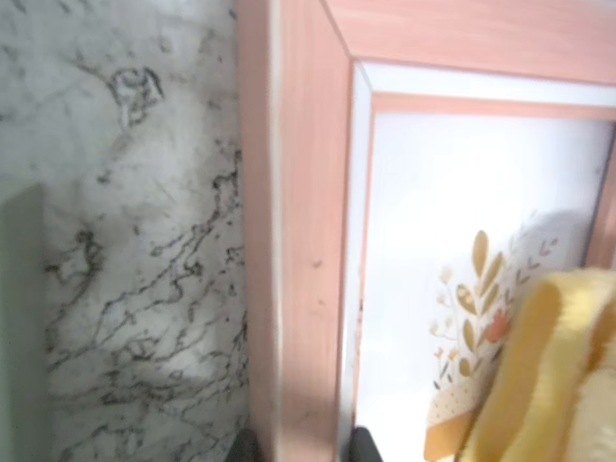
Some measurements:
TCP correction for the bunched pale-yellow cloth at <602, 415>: Right 0.08 m, up 0.01 m
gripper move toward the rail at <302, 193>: Right 0.00 m, up 0.07 m, back 0.00 m
